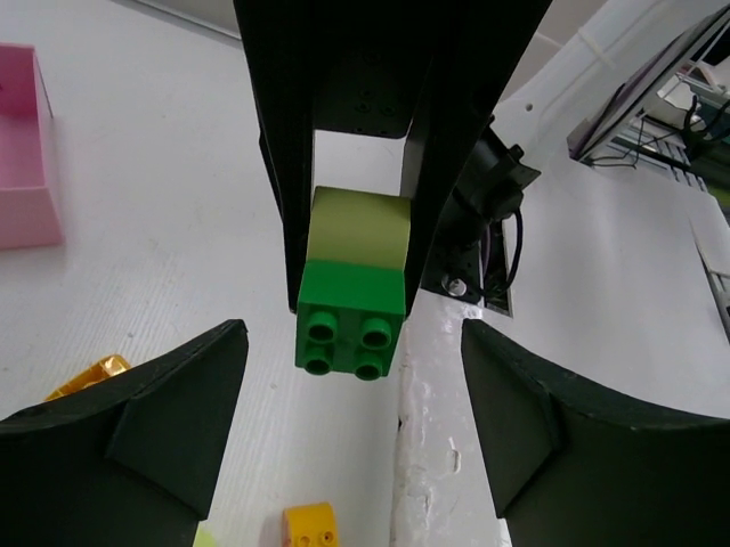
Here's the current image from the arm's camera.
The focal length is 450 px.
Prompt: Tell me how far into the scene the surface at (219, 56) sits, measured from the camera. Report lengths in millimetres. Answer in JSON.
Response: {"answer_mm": 590}

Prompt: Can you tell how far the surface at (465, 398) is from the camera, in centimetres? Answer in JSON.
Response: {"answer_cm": 43}

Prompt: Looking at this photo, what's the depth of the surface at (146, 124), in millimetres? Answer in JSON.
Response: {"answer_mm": 485}

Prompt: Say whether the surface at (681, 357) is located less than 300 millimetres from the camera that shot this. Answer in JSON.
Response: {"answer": false}

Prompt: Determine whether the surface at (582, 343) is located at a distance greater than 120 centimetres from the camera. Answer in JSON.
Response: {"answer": false}

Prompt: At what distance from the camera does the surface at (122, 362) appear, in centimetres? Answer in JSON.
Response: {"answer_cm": 33}

